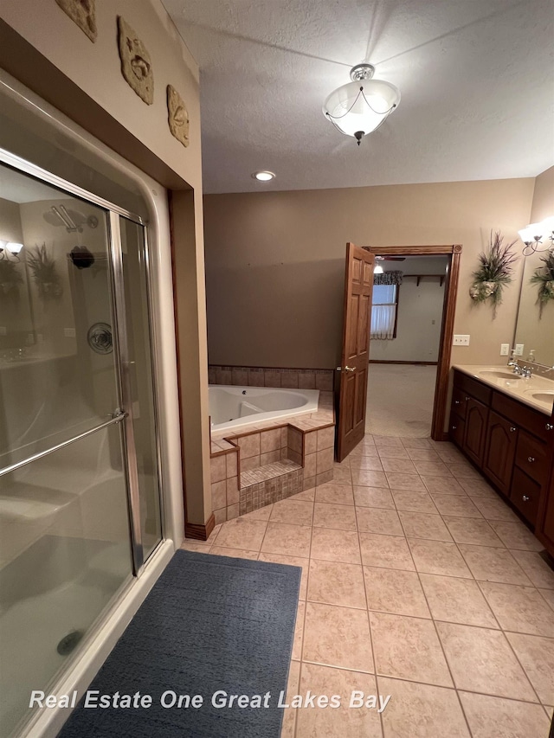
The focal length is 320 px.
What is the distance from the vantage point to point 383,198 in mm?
3133

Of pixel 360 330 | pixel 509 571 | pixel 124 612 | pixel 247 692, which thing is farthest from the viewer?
pixel 360 330

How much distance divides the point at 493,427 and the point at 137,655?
2628mm

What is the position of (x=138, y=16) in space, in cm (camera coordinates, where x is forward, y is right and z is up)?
(113, -49, 124)

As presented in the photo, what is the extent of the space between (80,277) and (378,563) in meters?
2.20

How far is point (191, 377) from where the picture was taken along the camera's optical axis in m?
1.77

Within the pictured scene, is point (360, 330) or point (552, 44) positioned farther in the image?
point (360, 330)

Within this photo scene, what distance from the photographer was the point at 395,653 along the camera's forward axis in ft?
4.32

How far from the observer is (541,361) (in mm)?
2787

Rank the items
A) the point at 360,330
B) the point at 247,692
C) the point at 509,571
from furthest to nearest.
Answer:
1. the point at 360,330
2. the point at 509,571
3. the point at 247,692

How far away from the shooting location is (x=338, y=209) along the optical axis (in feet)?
10.5

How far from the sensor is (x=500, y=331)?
3180 mm

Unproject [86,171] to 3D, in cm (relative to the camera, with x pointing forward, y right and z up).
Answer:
(134, -80, 82)

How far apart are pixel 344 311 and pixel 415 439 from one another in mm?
1724

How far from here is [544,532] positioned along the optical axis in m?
1.76

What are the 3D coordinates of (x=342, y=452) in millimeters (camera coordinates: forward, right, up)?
(2961, 603, -775)

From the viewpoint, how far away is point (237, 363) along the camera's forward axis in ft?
11.9

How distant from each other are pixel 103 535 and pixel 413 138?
3.14 meters

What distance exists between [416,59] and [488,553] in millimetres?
2661

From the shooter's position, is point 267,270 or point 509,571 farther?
point 267,270

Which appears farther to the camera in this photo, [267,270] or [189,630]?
[267,270]

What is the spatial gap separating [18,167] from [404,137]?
7.68 ft

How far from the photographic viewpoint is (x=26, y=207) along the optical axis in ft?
4.54
